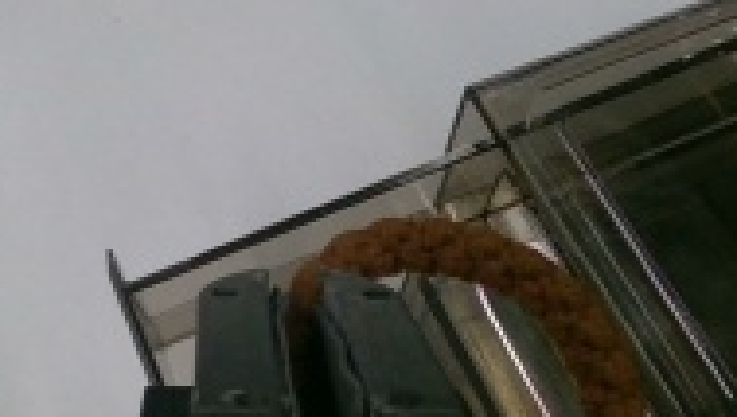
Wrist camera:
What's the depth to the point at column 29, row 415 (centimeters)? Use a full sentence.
From the lens, the point at column 29, row 415 is about 21.0 cm away.
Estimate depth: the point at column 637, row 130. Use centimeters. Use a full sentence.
The depth of the point at column 637, row 130 is 15.9 cm.
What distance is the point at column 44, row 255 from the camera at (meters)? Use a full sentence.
Measured from the camera, the point at column 44, row 255 is 0.231 m away.
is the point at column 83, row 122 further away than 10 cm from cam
Yep.
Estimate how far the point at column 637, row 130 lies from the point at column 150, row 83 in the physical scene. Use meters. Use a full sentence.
The estimated distance from the point at column 637, row 130 to the point at column 150, row 83 is 0.154 m.
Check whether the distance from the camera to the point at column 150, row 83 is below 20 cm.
Nope.
